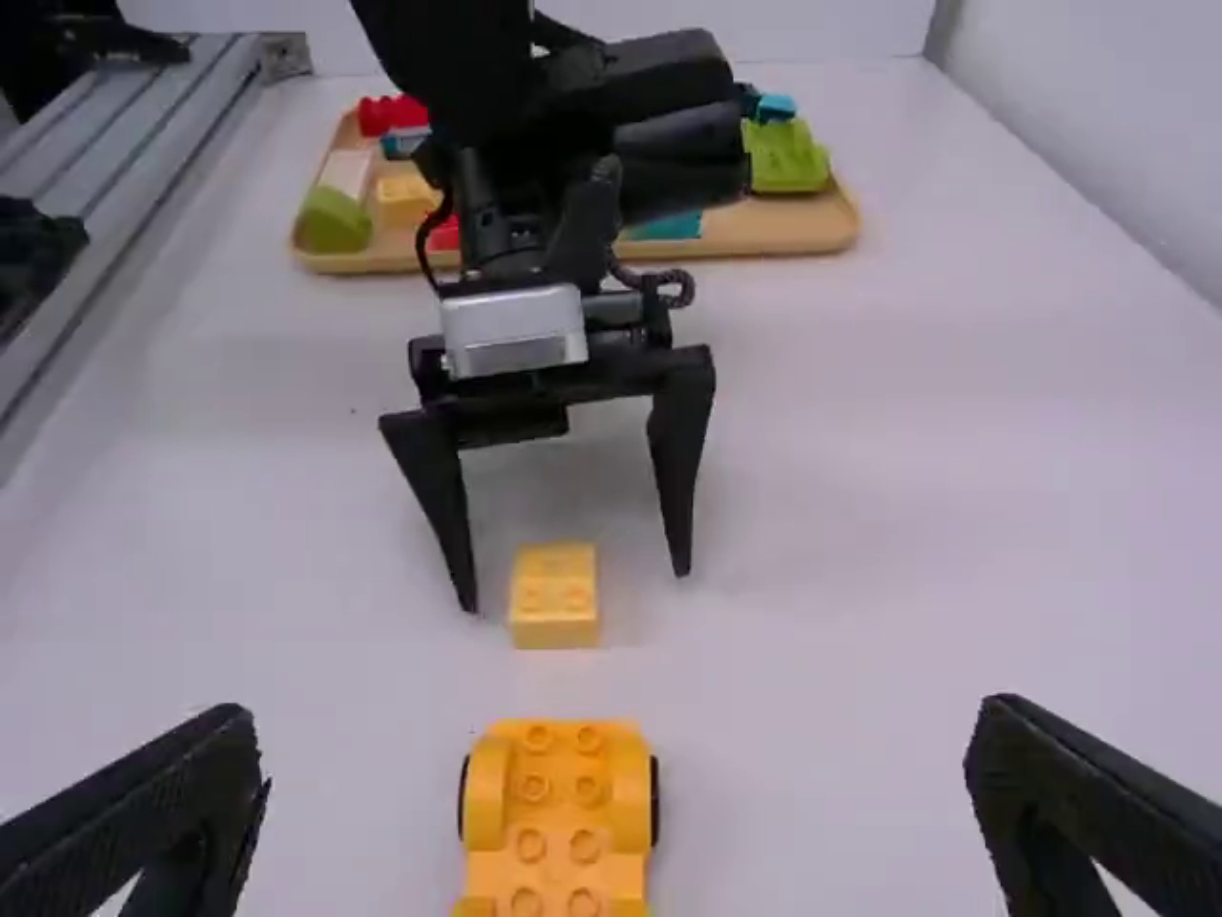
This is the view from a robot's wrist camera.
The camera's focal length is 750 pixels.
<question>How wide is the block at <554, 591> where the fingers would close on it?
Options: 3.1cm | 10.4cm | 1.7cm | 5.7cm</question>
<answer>3.1cm</answer>
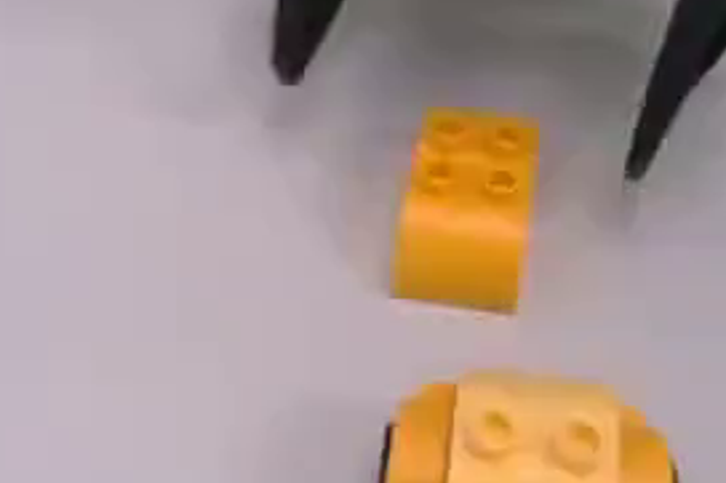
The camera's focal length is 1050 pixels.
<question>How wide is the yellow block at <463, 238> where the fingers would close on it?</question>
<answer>3.1cm</answer>
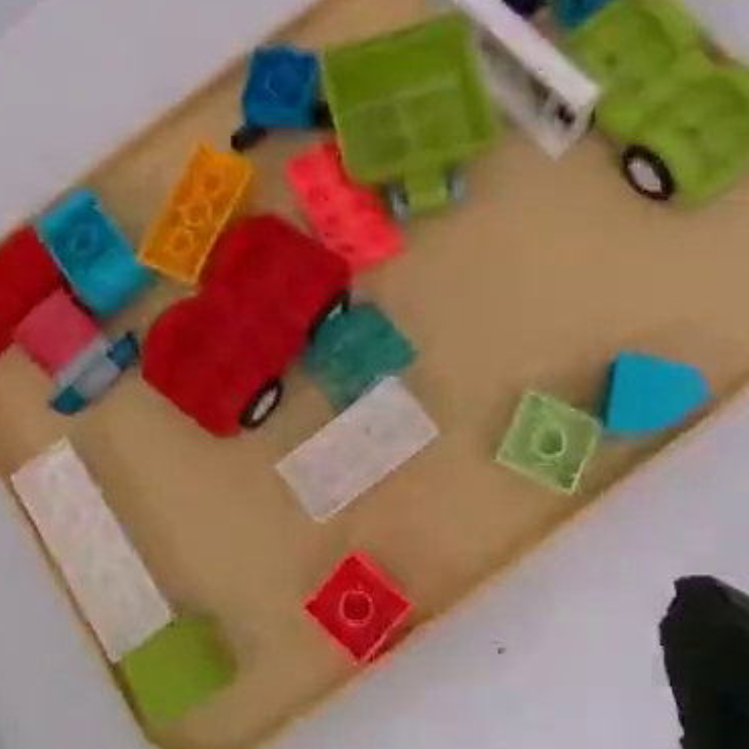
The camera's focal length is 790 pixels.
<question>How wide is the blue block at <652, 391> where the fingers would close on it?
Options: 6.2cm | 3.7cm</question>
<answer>3.7cm</answer>
